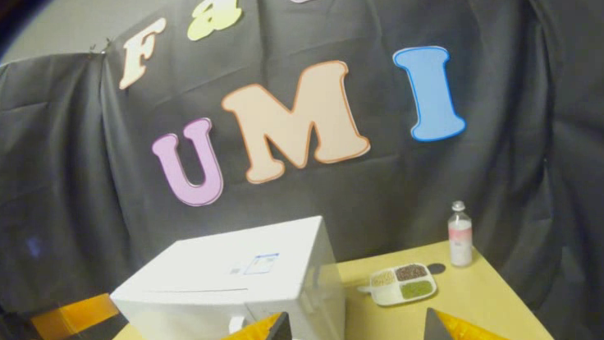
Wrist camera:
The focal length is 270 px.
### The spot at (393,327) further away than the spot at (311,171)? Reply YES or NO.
NO

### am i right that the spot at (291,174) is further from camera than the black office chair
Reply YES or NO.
I don't see the black office chair anywhere in the frame.

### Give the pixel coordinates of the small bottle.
(459,235)

